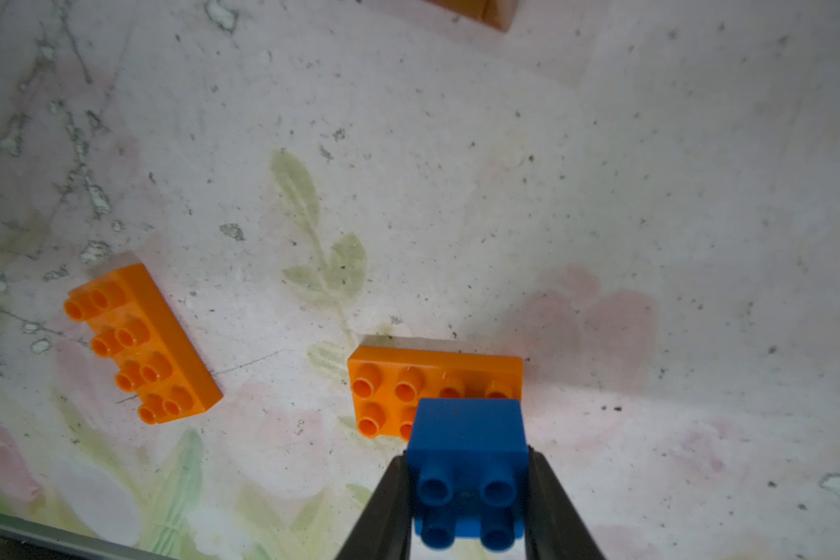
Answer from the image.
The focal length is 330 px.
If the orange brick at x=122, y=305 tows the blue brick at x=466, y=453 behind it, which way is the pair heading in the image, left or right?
left
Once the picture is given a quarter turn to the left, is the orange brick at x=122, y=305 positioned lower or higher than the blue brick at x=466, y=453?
lower
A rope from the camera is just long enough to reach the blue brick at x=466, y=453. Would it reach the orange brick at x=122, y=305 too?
no
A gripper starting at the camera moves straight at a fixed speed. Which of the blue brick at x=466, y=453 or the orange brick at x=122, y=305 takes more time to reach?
the orange brick
